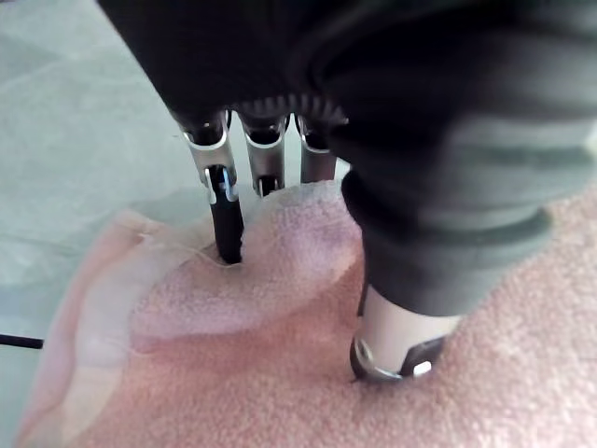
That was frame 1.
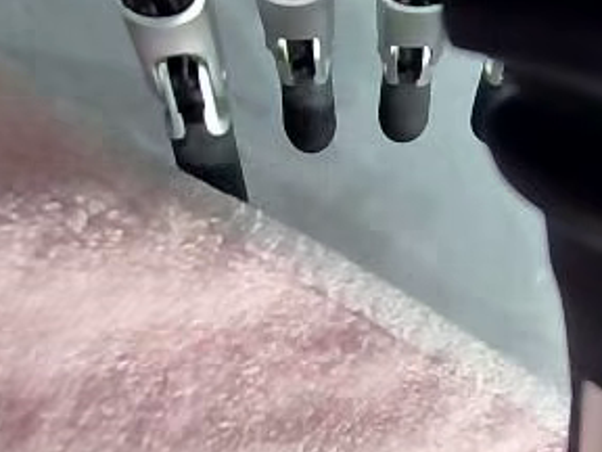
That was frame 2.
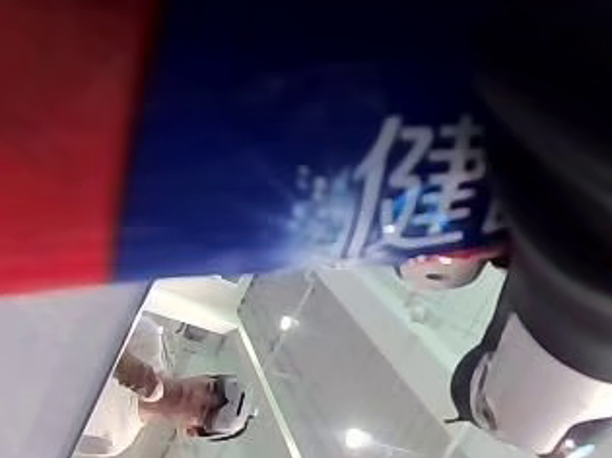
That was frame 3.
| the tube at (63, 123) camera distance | 8 cm. |
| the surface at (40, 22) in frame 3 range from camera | 8 cm. |
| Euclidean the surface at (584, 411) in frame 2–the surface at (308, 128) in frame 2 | 11 cm. |
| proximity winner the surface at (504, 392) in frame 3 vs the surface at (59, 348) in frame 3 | The surface at (504, 392) in frame 3. |
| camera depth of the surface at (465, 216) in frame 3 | 9 cm. |
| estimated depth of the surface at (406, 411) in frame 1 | 10 cm. |
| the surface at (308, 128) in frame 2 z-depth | 16 cm. |
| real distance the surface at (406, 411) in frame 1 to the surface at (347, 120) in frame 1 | 10 cm. |
